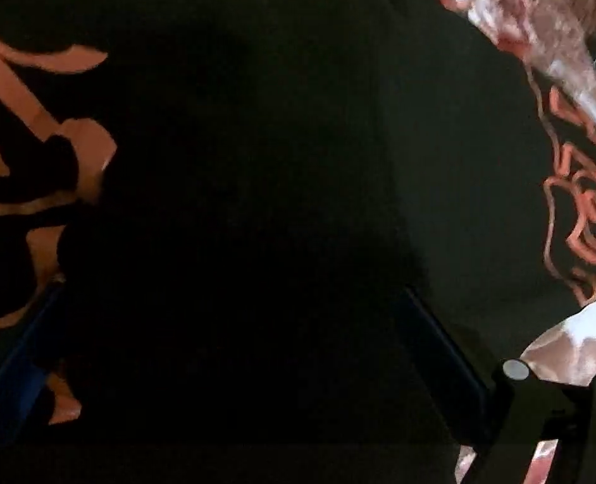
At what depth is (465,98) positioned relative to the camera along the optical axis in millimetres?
196

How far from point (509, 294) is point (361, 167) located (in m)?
0.116

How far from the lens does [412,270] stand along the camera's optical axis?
0.149m

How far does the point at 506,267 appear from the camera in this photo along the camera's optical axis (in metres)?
0.188

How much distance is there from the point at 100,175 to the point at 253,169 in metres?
0.050

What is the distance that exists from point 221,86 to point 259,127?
0.020m

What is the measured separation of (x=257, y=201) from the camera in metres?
0.125

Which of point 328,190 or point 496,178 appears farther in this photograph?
point 496,178

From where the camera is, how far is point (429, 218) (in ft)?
0.549

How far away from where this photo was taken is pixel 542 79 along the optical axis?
0.260m

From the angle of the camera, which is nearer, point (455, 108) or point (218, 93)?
point (218, 93)

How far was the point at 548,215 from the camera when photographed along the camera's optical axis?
0.218 m

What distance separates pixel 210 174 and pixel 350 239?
53mm

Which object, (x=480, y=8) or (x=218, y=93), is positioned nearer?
(x=218, y=93)

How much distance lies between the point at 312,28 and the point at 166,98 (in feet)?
0.221

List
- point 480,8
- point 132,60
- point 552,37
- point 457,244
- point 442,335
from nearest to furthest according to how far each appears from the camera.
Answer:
point 442,335, point 132,60, point 457,244, point 480,8, point 552,37

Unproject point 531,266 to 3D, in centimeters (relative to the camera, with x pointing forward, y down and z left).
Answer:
(19.9, 2.0, -13.7)

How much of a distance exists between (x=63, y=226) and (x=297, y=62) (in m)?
0.102

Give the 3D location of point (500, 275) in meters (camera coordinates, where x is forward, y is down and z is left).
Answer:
(0.185, 0.021, -0.107)

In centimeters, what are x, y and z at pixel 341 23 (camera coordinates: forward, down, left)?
(14.5, -9.1, -2.1)

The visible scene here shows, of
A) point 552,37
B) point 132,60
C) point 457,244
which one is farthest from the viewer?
point 552,37

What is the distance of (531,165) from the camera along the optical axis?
0.220m

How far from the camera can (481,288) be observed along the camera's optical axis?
17.7cm
